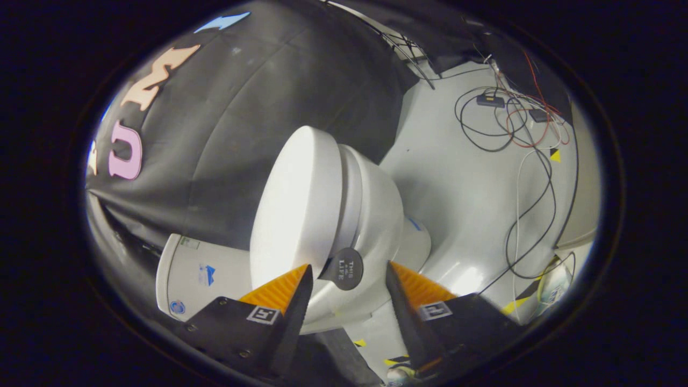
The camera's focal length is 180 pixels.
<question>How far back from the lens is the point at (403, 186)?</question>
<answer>69.3 cm</answer>
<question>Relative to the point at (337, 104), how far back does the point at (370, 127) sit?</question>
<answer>12.0 cm</answer>
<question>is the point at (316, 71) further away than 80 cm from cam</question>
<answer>no</answer>
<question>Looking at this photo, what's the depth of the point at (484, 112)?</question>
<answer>44.1 cm</answer>
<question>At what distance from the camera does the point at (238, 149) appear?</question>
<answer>55.5 cm</answer>
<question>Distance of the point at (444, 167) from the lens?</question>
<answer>56.6 cm</answer>
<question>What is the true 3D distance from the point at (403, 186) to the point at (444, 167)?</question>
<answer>19.2 cm</answer>
